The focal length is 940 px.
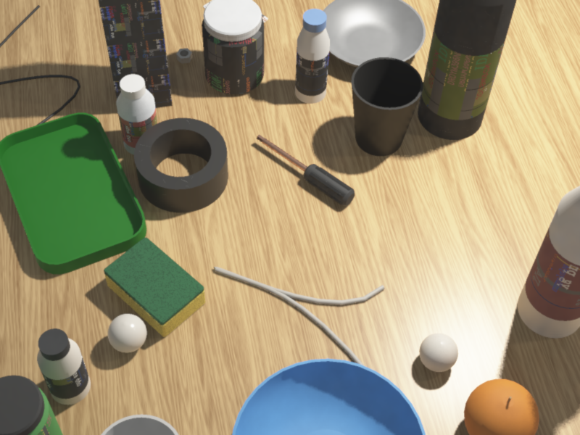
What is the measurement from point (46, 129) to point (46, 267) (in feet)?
0.709

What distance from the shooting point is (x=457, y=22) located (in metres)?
1.088

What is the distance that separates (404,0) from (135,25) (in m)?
0.453

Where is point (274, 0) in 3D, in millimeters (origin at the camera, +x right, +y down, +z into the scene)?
(-23, -324, 1396)

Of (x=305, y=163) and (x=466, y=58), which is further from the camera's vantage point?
(x=305, y=163)

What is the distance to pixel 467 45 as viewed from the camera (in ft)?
3.630

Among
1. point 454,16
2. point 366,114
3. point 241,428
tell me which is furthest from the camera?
point 366,114

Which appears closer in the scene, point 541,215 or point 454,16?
point 454,16

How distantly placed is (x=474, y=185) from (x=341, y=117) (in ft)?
0.660

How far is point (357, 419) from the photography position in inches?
39.43

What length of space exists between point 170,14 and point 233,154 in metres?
0.284

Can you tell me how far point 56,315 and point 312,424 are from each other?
1.053ft

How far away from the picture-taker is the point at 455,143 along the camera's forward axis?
1.241 meters

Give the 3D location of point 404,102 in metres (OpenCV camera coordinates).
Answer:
(0.149, -0.149, 1.213)

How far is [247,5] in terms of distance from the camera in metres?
1.221

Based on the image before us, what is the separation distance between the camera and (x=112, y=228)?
114.6cm

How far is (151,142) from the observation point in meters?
1.168

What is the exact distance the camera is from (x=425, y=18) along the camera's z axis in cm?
138.0

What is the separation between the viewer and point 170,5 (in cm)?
138.5

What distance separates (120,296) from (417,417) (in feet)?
1.214

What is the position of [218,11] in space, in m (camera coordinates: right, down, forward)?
(-0.093, -0.267, 1.214)

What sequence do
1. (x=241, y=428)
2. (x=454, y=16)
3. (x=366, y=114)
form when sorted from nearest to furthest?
(x=241, y=428)
(x=454, y=16)
(x=366, y=114)
